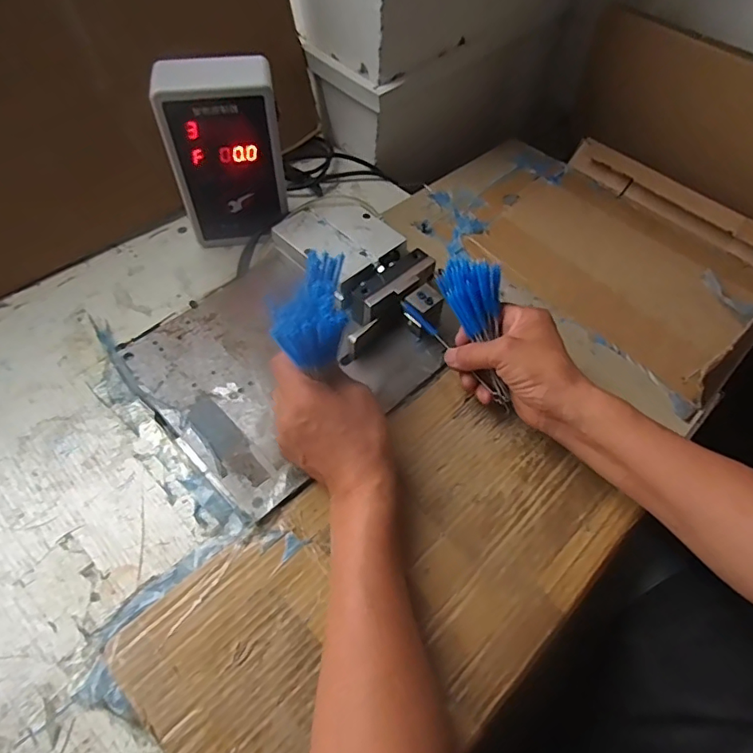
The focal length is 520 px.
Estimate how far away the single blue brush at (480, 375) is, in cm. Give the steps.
Edges: (403, 301), (511, 402)
Real span across the line of sight ≈ 13.8 cm
Span in pixels = √((511 − 403)² + (402 − 301)²) = 148 px
Distance from the camera = focal length × real span / span in pixels = 520 × 13.8 / 148 = 48.5 cm
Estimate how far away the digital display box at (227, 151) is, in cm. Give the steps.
Edges: (206, 57), (231, 245)
Real span across the line of sight ≈ 19.4 cm
Span in pixels = √((231 − 206)² + (245 − 57)²) = 190 px
Distance from the camera = focal length × real span / span in pixels = 520 × 19.4 / 190 = 53.1 cm
